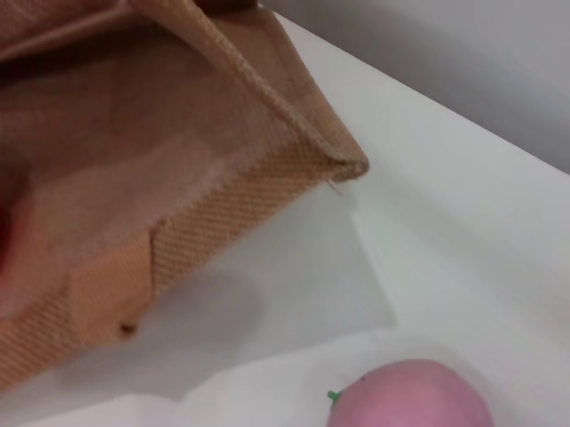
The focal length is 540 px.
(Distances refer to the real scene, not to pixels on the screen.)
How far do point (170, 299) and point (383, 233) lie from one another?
11.2 cm

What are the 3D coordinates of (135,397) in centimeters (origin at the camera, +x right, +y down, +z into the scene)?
(-6.6, 7.8, 23.3)

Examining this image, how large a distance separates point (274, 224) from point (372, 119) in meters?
0.10

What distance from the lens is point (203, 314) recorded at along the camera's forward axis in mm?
254

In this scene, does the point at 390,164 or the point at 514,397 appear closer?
the point at 514,397

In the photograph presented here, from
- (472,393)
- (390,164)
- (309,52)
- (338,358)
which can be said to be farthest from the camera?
(309,52)

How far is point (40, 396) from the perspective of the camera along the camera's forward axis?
23.4 cm

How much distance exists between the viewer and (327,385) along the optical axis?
0.766 feet

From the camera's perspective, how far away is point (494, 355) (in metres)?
0.24

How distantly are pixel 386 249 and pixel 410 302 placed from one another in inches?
1.22

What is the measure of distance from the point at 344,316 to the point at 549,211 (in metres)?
0.12

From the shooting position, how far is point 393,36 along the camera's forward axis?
36.3cm

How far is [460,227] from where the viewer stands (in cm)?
28.0

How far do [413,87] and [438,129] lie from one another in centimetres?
7.0

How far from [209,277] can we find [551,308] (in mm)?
162

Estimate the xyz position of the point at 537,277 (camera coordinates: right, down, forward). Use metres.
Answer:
(0.118, 0.030, 0.262)

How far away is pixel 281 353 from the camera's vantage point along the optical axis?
24.2cm

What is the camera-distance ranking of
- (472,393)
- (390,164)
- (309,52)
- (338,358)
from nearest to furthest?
(472,393)
(338,358)
(390,164)
(309,52)

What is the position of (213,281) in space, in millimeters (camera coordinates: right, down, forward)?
(-38, 33, 264)

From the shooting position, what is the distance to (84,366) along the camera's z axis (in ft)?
0.79

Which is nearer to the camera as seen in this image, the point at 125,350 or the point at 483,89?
the point at 125,350

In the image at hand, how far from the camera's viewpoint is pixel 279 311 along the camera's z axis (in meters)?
0.25

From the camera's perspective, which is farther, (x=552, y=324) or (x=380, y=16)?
(x=380, y=16)
